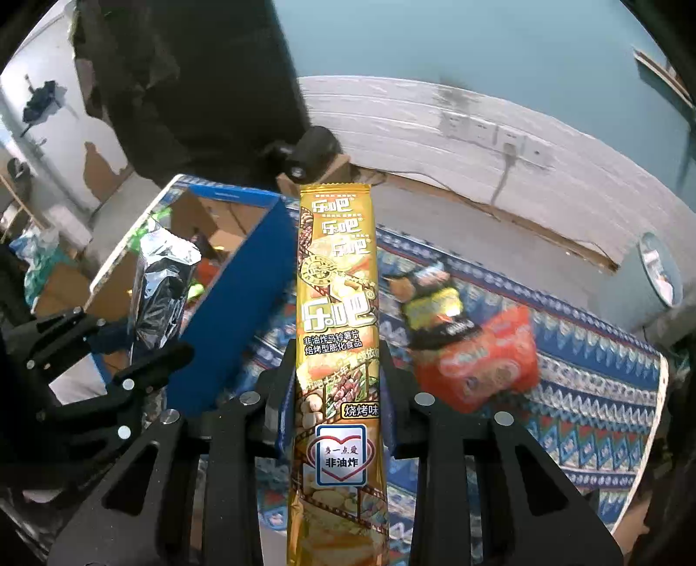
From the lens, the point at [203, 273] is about 295 mm away.
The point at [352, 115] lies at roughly 793 mm from the camera.
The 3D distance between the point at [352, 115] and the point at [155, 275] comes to 899 mm.
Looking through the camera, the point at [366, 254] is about 123 mm away.
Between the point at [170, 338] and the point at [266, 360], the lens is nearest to the point at [170, 338].
